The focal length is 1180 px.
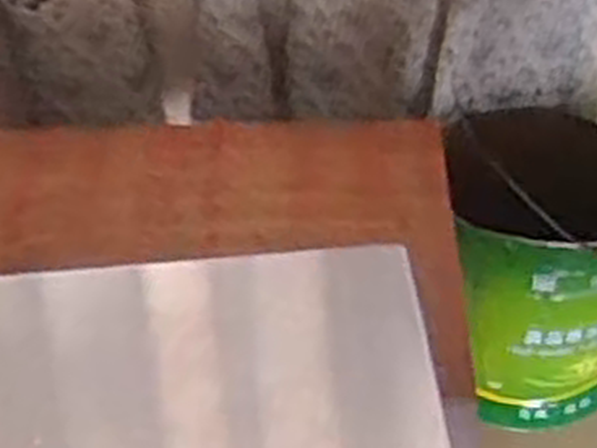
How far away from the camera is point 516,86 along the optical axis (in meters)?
1.382

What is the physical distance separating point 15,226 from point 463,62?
20.75 inches

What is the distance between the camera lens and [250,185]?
116.9cm

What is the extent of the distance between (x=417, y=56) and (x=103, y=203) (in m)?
0.454

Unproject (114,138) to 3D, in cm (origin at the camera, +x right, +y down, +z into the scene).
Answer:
(-18.7, -8.6, 120.9)

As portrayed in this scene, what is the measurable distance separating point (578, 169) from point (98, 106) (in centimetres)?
55.3

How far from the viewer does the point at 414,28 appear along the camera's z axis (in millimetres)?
1366

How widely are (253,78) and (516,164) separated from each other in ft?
1.048

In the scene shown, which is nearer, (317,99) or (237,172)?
(237,172)

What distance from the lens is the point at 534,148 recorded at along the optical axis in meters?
1.319

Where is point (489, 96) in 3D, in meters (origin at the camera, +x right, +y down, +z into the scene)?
(0.225, -0.150, 1.383)

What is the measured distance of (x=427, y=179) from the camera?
46.87 inches

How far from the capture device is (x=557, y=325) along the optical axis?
1311 mm

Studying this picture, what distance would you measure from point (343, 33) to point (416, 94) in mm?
163

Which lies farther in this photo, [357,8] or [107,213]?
[357,8]

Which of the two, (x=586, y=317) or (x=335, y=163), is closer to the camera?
(x=335, y=163)

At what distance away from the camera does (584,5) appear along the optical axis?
1352 millimetres

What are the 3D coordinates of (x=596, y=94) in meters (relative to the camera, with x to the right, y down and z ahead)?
(0.364, -0.158, 1.430)

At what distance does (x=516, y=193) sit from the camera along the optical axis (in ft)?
4.038

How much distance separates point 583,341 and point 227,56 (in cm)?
51.6

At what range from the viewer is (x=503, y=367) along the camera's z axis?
1.348 m
